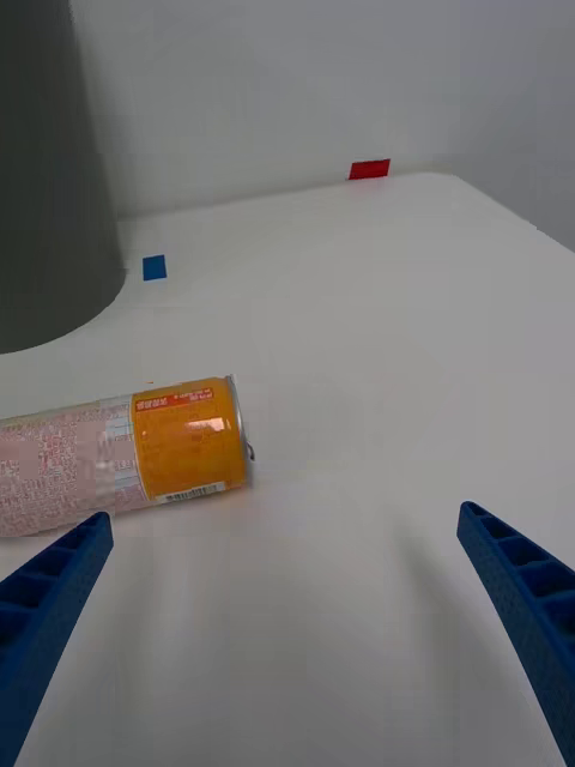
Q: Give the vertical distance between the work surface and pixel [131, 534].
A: 0 millimeters
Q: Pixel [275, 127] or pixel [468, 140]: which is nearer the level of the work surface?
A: Pixel [468, 140]
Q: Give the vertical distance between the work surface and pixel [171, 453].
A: 42 millimeters
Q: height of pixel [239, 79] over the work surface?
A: 106 millimeters
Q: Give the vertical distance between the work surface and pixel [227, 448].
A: 39 millimeters
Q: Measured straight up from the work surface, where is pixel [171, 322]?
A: 0 millimeters
